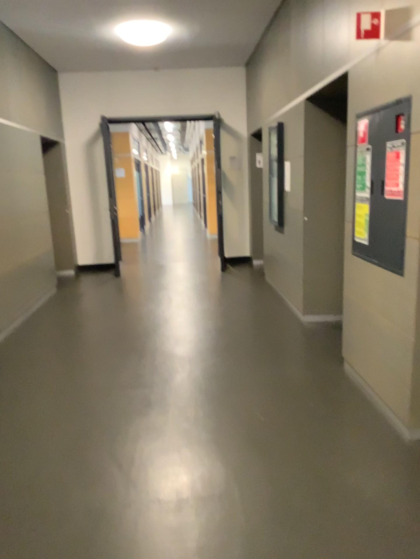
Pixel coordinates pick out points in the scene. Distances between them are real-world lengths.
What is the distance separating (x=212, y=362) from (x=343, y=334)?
1041mm

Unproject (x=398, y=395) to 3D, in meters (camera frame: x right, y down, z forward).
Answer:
(1.04, 0.65, 2.54)

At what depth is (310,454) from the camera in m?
2.40

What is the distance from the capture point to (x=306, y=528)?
6.25ft

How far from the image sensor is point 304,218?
4348mm

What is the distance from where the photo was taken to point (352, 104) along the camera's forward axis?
2.99 meters

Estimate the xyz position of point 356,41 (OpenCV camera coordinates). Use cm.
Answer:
(88, -142, 276)

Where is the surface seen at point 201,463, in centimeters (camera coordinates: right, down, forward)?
(-5, 96, 237)

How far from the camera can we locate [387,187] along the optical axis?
252 cm

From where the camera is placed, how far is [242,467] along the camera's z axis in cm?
231

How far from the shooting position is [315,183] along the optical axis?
426cm

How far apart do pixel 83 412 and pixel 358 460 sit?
168cm

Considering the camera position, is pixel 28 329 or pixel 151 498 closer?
pixel 151 498

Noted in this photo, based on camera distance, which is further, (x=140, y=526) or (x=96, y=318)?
(x=96, y=318)

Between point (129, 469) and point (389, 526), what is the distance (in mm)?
1236

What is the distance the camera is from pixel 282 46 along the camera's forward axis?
4770 millimetres

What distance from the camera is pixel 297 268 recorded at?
453 cm

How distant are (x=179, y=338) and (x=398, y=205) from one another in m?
2.45

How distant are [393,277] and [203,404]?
141 centimetres

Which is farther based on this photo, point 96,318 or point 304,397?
point 96,318

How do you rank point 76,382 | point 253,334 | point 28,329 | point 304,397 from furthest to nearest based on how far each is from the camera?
point 28,329 > point 253,334 > point 76,382 > point 304,397

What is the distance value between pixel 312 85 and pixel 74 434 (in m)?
3.07

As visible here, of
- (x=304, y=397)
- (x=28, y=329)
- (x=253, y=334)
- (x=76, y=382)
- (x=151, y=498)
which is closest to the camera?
(x=151, y=498)
